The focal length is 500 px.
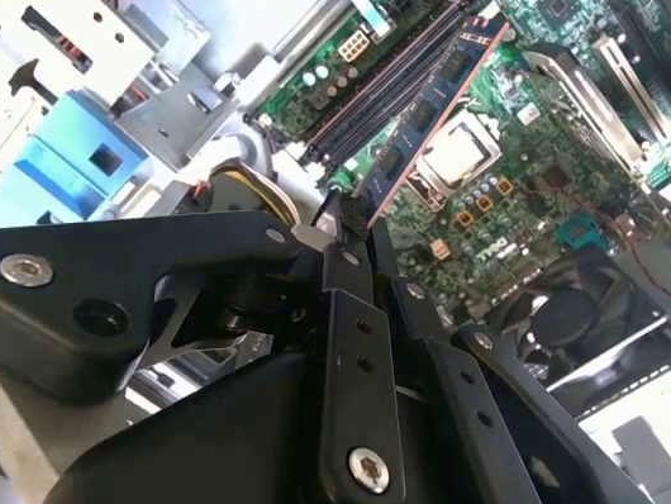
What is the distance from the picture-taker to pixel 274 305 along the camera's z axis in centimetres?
11.0

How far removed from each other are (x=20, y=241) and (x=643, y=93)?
376 millimetres

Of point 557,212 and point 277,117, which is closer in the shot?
point 277,117

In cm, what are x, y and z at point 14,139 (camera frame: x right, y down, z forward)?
(-13.8, -4.8, 21.4)

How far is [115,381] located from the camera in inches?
2.68

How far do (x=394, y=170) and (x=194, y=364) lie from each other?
0.177 metres

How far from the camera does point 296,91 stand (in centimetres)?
34.3

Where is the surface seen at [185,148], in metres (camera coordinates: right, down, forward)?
(-0.073, -0.051, 0.245)

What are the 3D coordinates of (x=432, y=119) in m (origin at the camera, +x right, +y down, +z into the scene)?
(0.028, -0.038, 0.144)

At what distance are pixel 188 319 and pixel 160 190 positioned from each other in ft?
0.447

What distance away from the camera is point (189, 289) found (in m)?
0.092

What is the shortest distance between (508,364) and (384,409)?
0.153ft

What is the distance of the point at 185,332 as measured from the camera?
101 mm

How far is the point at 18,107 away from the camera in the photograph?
20.7 centimetres

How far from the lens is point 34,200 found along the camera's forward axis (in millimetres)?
216

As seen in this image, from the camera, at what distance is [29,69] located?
0.656ft

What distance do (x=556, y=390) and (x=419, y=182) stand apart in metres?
0.169

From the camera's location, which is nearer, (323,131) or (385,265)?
(385,265)

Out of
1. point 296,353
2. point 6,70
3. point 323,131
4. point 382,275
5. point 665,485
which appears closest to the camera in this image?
point 296,353

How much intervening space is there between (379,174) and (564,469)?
0.099 m

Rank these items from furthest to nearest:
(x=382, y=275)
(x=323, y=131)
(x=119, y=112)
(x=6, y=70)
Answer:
(x=323, y=131) → (x=119, y=112) → (x=6, y=70) → (x=382, y=275)

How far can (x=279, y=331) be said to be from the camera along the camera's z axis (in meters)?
0.113

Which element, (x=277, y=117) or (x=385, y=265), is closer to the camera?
(x=385, y=265)
